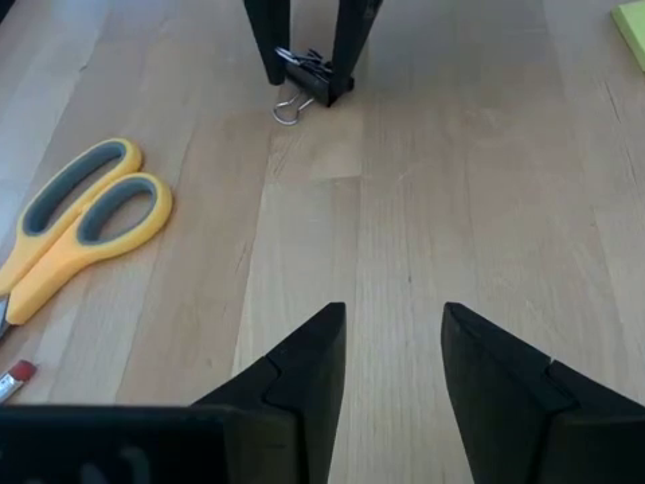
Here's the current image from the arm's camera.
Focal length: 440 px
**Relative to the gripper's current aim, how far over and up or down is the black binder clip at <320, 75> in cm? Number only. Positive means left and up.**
2.8, 6.1

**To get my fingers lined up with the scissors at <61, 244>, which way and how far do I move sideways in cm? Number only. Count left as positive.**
14.8

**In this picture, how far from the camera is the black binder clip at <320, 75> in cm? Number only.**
21.7

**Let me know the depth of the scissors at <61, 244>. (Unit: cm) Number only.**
20.2

